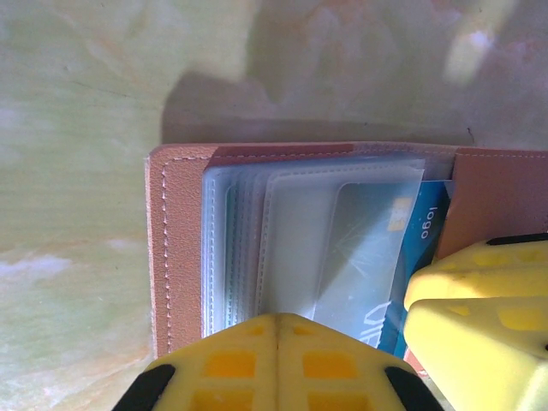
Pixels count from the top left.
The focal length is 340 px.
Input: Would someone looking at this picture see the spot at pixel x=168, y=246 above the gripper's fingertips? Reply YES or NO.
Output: YES
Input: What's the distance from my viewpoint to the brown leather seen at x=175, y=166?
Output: 3.0 in
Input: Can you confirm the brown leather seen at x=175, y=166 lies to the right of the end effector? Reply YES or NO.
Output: NO
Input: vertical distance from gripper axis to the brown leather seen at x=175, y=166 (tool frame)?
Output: 1.7 in up
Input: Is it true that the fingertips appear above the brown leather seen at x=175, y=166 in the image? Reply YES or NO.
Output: NO
